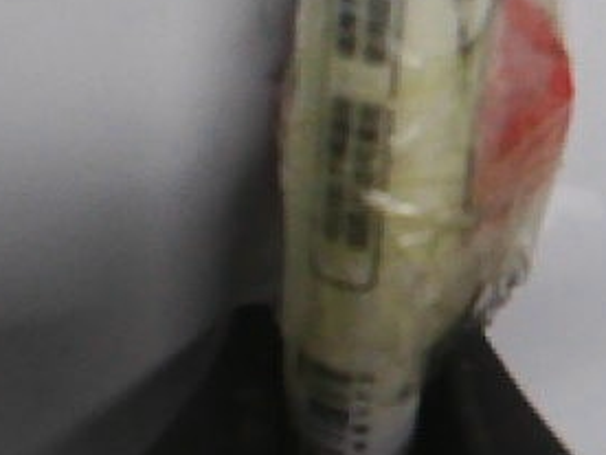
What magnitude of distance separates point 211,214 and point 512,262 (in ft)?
0.100

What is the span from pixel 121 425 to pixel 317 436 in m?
0.034

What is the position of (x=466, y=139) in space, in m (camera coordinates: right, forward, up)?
(0.013, 0.088, 0.007)

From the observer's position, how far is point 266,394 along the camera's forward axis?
0.315 ft

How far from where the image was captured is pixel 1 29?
0.314 ft

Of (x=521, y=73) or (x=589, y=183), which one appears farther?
(x=589, y=183)

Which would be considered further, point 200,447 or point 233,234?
point 233,234

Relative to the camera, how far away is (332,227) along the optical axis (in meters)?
0.089

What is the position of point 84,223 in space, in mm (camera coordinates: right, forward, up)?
(-21, 108, 1)

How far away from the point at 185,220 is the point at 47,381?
23mm

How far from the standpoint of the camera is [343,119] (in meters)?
0.085

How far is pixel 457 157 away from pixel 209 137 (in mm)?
29

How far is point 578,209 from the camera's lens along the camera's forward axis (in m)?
0.121

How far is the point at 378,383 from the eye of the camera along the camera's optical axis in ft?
0.311

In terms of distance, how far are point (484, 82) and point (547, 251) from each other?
40mm

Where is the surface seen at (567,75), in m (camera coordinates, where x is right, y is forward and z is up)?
(0.025, 0.099, 0.014)

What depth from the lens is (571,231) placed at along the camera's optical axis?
0.123 metres

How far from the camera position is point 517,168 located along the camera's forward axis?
0.317 feet

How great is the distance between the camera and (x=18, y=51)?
0.097 metres

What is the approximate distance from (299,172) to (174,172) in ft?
0.071
